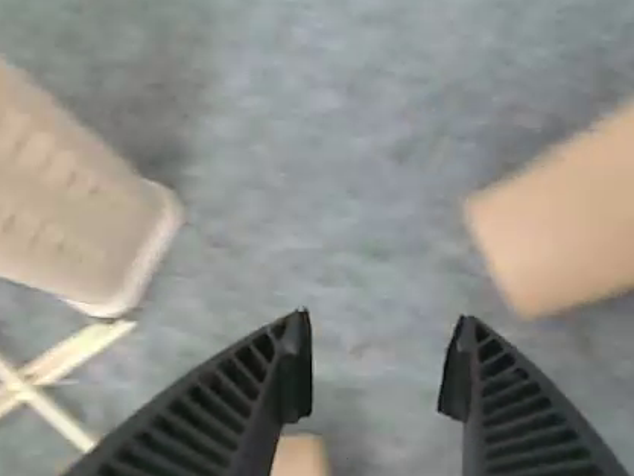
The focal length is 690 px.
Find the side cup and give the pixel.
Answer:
[611,224]

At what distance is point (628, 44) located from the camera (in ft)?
0.976

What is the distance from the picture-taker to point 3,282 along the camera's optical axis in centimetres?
38.1

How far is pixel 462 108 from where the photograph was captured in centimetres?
31.7

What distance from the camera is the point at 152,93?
370 mm

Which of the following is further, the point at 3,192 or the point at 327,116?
the point at 327,116

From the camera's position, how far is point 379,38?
334 millimetres

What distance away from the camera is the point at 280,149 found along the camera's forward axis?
343 mm

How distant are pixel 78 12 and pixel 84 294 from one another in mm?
171

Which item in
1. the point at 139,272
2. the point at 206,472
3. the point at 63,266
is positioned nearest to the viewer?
the point at 206,472

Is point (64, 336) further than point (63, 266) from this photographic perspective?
Yes

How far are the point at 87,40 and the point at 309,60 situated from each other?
5.25 inches

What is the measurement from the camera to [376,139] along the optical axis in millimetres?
328

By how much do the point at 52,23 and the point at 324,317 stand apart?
23.3 cm

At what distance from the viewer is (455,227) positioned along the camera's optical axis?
0.311 meters

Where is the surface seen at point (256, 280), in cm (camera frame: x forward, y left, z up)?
(33.7, 2.9, -2.1)

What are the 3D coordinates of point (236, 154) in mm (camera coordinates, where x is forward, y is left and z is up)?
(350, 41, 42)
